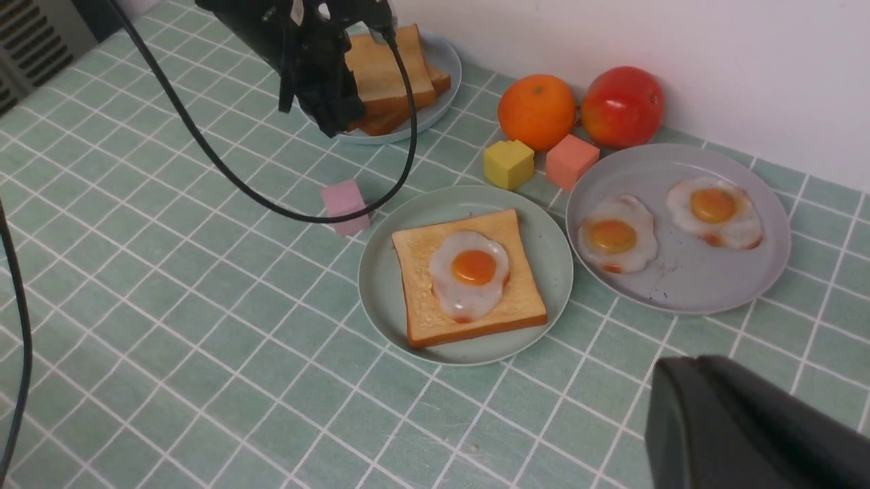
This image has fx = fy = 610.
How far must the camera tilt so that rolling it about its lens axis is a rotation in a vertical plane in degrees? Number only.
52
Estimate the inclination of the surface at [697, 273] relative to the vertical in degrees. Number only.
89
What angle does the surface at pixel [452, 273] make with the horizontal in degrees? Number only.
1
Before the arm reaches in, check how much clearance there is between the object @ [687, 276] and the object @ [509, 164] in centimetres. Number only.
5
